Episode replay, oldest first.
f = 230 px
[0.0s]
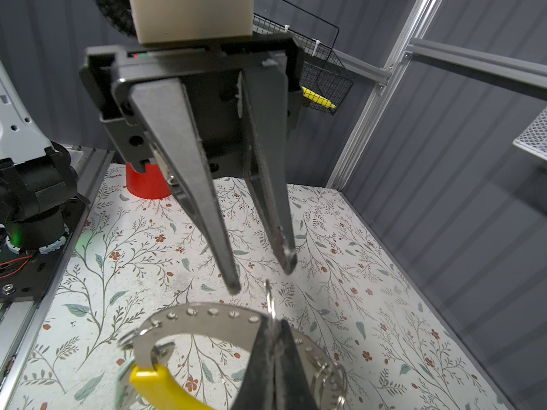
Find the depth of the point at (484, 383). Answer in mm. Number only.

440

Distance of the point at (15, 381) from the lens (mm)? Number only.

260

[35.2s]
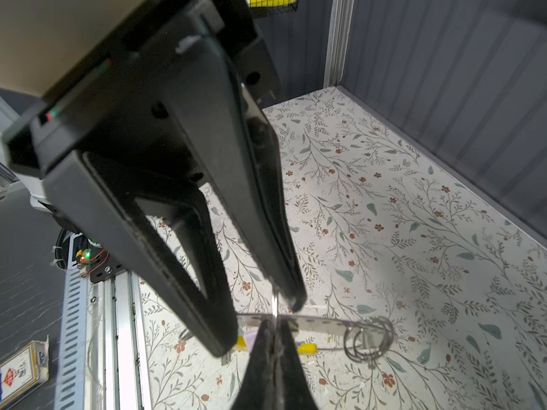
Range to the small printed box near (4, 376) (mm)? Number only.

353

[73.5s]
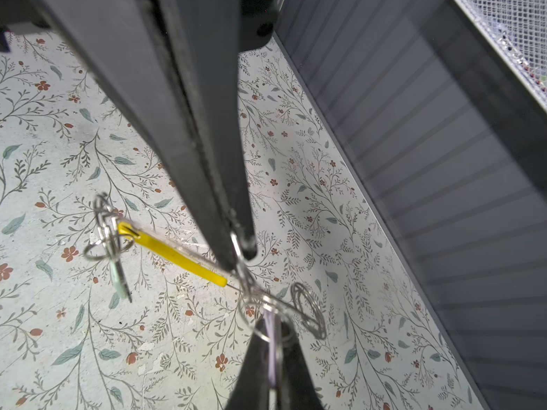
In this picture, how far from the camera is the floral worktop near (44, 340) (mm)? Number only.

280

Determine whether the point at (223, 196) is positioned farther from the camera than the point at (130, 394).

nope

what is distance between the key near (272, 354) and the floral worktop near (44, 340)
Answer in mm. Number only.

354

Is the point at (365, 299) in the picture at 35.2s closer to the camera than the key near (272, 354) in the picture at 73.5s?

nope

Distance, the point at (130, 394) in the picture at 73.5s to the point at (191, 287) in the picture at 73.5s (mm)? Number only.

131

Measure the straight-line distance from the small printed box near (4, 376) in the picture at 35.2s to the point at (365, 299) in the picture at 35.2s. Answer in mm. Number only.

562

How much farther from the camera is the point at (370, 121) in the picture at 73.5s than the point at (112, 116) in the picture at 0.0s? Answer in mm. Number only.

480

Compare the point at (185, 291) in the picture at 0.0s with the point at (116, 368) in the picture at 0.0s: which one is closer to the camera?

point at (116, 368) in the picture at 0.0s

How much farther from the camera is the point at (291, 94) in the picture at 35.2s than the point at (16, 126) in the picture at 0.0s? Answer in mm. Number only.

543

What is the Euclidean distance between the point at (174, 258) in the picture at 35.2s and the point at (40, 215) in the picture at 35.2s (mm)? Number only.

689

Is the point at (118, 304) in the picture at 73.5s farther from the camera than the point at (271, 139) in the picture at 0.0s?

yep

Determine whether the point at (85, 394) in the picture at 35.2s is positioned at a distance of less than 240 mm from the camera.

nope

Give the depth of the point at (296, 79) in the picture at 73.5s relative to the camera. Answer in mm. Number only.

694

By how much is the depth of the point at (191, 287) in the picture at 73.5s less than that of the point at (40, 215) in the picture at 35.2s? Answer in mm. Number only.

186

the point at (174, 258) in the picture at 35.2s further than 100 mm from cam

nope

